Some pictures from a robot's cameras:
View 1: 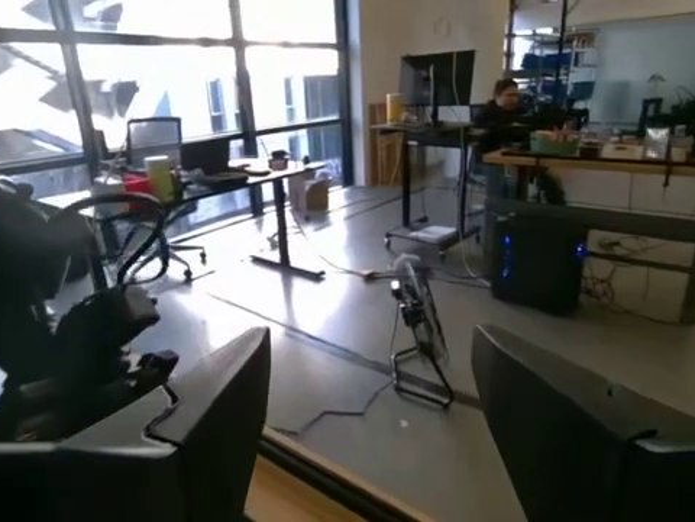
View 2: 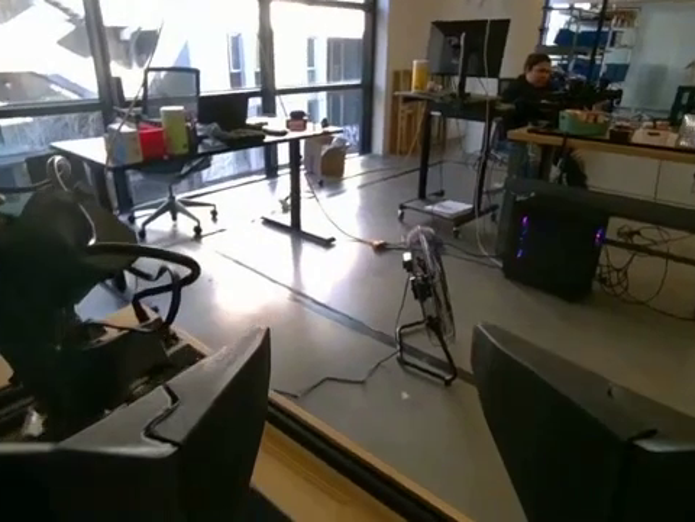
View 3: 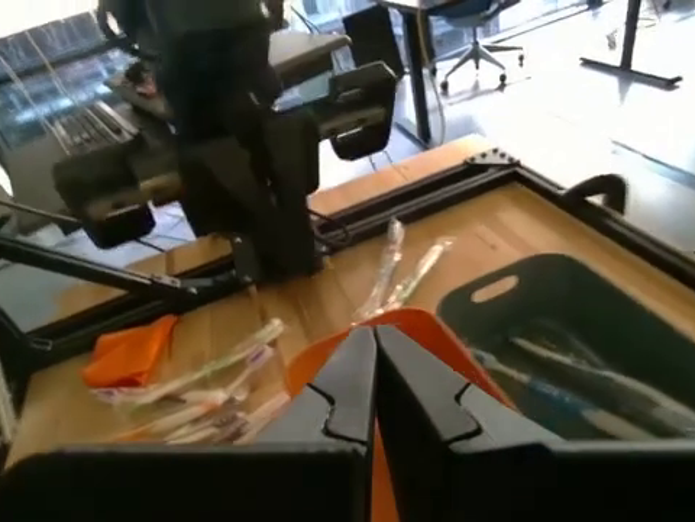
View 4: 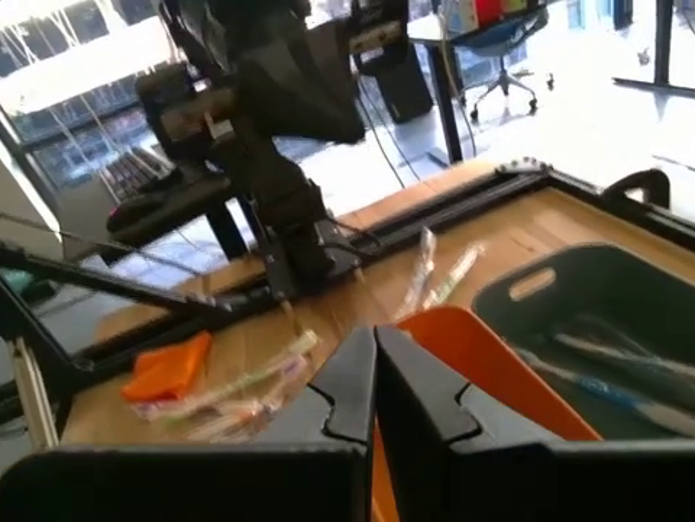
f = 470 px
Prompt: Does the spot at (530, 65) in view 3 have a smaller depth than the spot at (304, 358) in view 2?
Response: no

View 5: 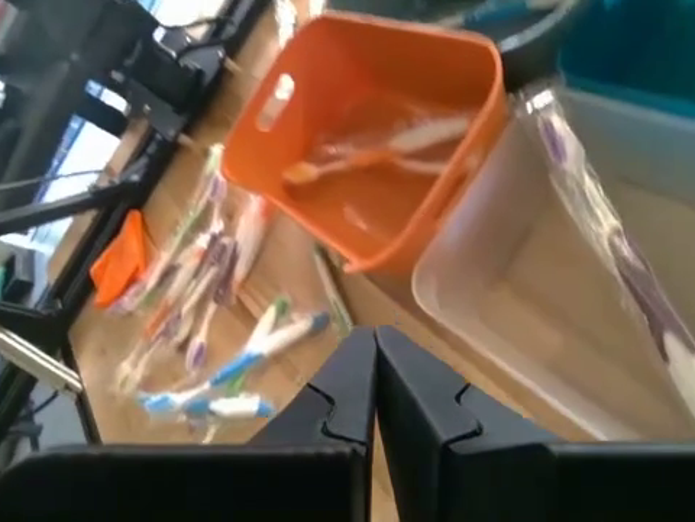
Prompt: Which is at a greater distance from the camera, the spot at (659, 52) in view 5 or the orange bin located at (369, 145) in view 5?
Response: orange bin located at (369, 145) in view 5

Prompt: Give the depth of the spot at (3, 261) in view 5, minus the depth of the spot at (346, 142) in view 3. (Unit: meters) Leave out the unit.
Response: 2.92

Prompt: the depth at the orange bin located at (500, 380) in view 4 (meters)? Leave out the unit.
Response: 0.38

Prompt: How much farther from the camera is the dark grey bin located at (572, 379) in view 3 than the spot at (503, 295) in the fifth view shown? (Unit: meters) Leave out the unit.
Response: 0.13

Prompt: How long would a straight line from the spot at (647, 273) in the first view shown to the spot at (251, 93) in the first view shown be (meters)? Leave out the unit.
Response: 3.59

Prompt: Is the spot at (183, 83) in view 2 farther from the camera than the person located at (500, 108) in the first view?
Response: no

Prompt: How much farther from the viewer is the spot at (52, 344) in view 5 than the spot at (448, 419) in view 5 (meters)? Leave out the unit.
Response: 0.54

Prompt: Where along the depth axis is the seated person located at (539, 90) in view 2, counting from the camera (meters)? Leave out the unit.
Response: 3.40

